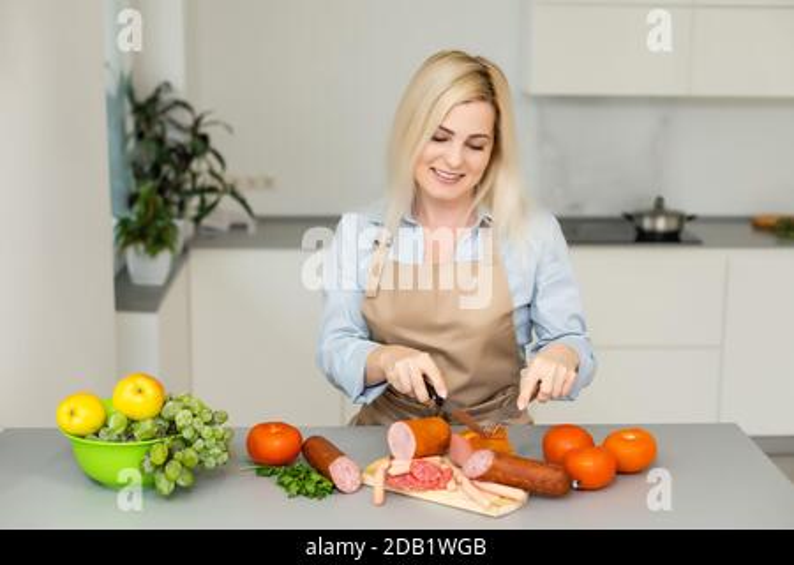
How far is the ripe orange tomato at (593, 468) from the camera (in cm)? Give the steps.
Edge pixels: (563, 466), (616, 466)
True size ~ 7.1 cm
Size in the image = 616 - 563 = 53 px
Focal length ~ 1650 px
Distance = focal length * true size / size in the image = 1650 * 7.1 / 53 = 221.0 cm
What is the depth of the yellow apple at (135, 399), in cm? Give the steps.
Edge pixels: (111, 396), (166, 396)
True size ~ 7.2 cm
Size in the image = 166 - 111 = 55 px
Distance = focal length * true size / size in the image = 1650 * 7.2 / 55 = 216.0 cm
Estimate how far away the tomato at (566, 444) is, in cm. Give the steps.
Edge pixels: (541, 444), (594, 444)
True size ~ 7.3 cm
Size in the image = 594 - 541 = 53 px
Distance = focal length * true size / size in the image = 1650 * 7.3 / 53 = 227.3 cm
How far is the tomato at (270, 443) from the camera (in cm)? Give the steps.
Edge pixels: (245, 442), (303, 442)
True size ~ 8.0 cm
Size in the image = 303 - 245 = 58 px
Distance = focal length * true size / size in the image = 1650 * 8.0 / 58 = 227.6 cm
